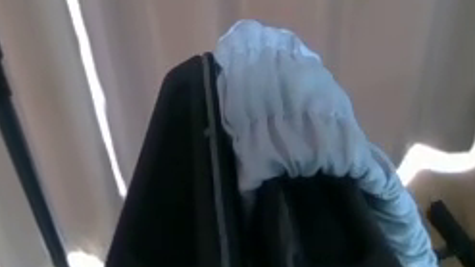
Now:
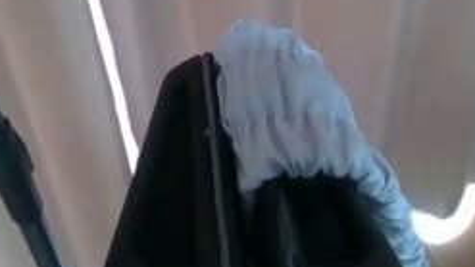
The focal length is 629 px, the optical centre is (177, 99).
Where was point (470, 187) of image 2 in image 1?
[413, 147]
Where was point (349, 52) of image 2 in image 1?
[286, 8]
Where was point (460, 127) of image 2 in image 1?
[394, 82]
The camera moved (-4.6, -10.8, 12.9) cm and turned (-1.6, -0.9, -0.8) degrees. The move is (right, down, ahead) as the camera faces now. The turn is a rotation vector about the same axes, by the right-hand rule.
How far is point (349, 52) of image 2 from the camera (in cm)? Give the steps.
Match in image 1: (286, 8)
Lens distortion: small
Without the rotation = (286, 8) rotated by (1.6, 0.9, 0.8) degrees = (298, -9)
Shift in y = -9 - 52 = -61 px
Pixels from centre = -9 - 99 = -108 px
Depth = (focal length * move down - pixels from centre * move ahead) / shift = (629 * (-10.8) - (-108) * 12.9) / (-61) = (-6793.2 - (-1393.2)) / (-61) = -5400 / (-61) = 88.5 cm
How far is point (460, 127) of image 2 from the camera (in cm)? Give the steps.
Match in image 1: (394, 82)
Lens distortion: small
Without the rotation = (394, 82) rotated by (1.6, 0.9, 0.8) degrees = (406, 67)
Shift in y = 67 - 127 = -60 px
Pixels from centre = 67 - 99 = -32 px
Depth = (focal length * move down - pixels from centre * move ahead) / shift = (629 * (-10.8) - (-32) * 12.9) / (-60) = (-6793.2 - (-412.8)) / (-60) = -6380.4 / (-60) = 106.3 cm
